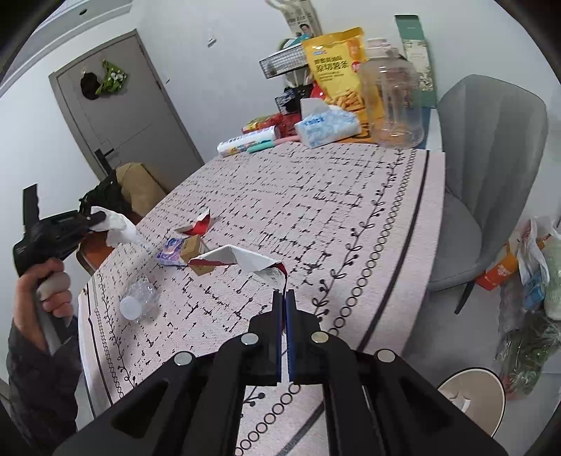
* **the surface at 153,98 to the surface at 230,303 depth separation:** 107.0 cm
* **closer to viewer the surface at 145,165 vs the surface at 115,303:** the surface at 115,303
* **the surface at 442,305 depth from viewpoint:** 72.7 cm
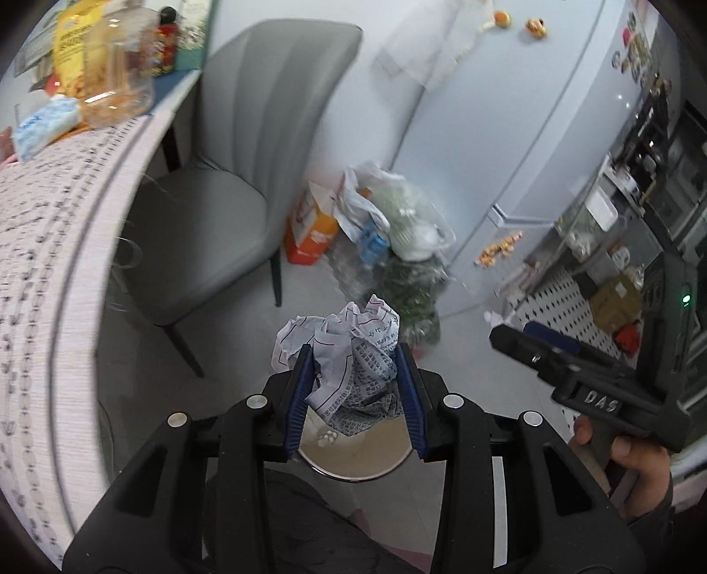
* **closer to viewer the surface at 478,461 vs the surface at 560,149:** the surface at 478,461
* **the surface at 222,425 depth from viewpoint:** 6.3 cm
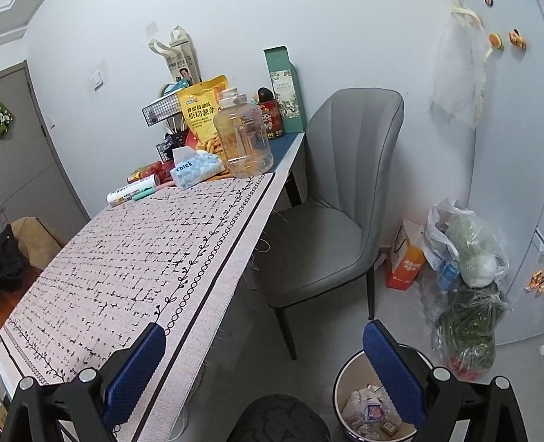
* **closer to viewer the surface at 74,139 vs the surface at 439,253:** the surface at 439,253
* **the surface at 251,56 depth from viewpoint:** 85.5 cm
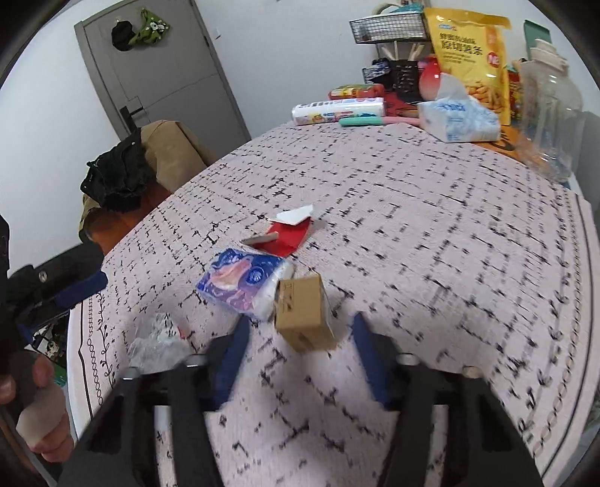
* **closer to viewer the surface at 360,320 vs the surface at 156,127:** the surface at 360,320
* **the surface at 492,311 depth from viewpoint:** 11.9 cm
